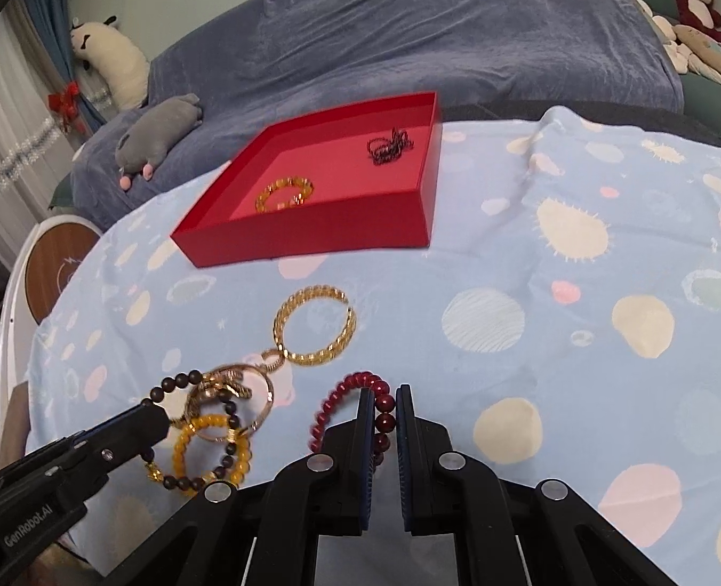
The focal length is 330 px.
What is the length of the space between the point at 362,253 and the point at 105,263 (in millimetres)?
486

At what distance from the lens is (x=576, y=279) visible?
17.9 centimetres

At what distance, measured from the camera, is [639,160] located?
24.1 centimetres

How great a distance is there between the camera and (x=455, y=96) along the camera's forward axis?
0.750m

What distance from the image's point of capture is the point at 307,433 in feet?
0.558

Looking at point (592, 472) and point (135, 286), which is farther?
point (135, 286)

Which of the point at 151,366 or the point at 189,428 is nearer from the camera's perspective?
the point at 189,428

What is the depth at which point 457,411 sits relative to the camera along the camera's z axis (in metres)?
0.153

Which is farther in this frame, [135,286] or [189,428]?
[135,286]

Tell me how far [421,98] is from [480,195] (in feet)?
0.612

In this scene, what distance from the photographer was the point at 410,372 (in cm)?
17.6

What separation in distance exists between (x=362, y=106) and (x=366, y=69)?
721mm

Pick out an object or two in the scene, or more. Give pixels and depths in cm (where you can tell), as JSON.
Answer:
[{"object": "blue spotted cloth", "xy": [598, 305], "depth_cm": 16.2}, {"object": "gold open cuff", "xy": [313, 326], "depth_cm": 22.0}, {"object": "small round wooden side table", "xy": [59, 262]}, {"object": "yellow bead bracelet", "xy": [211, 447]}, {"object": "dark red bead bracelet", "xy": [384, 403]}]

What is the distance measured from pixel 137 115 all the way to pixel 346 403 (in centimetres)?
172.7

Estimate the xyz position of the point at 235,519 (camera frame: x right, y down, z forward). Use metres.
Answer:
(-0.030, 0.052, 0.060)

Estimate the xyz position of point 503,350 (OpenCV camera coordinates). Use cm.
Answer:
(7.7, 3.1, 16.6)

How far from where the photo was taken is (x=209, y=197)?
1.099 feet

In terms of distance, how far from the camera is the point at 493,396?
0.151 meters
